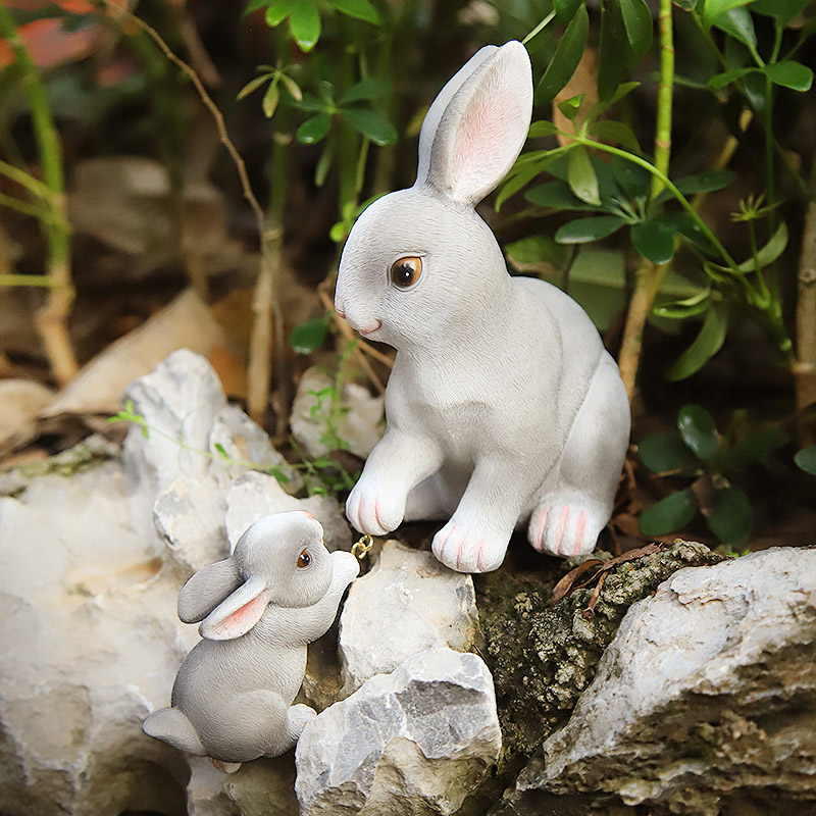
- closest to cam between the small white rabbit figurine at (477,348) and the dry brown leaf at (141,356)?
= small white rabbit figurine
